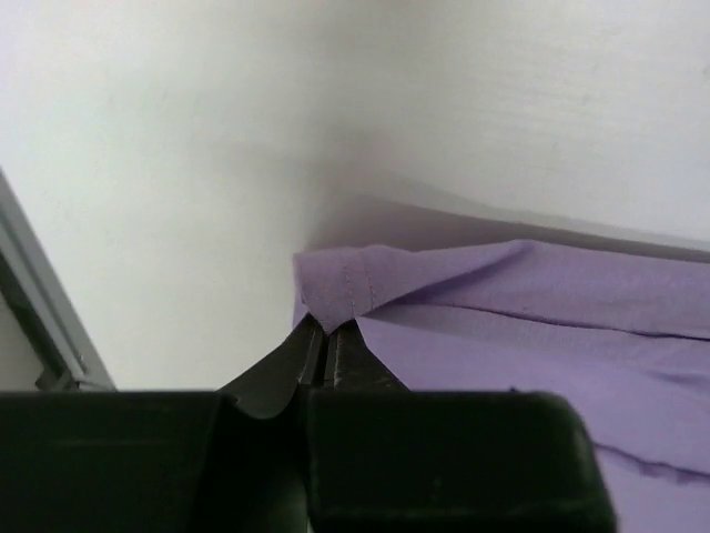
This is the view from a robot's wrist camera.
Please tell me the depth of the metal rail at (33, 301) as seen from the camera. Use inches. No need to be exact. Approximately 12 in.
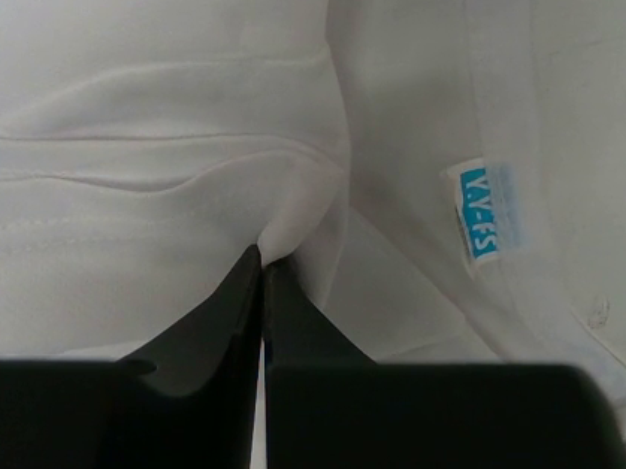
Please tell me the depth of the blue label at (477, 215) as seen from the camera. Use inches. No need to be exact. Approximately 5 in.
